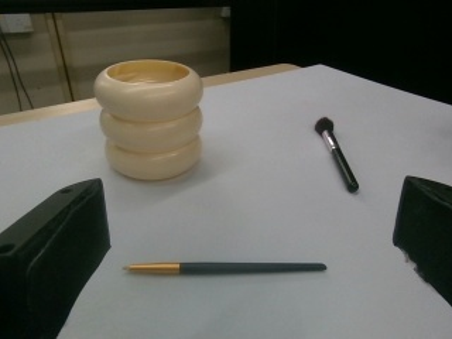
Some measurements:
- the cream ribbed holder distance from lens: 0.26 metres
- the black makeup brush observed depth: 0.41 metres
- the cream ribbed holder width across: 0.10 metres
